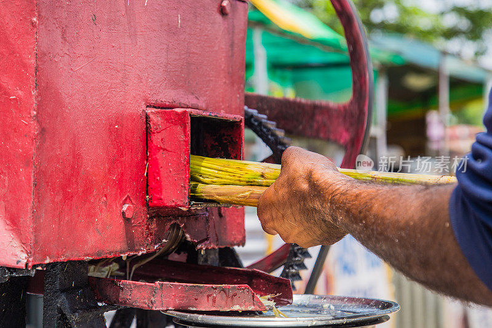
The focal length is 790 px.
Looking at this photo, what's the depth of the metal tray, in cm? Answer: approximately 117.2 cm
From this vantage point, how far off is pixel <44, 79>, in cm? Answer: approximately 100.6 cm
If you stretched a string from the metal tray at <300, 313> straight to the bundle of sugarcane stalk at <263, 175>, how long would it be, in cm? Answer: approximately 21.6 cm
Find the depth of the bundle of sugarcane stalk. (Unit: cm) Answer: approximately 113.8 cm
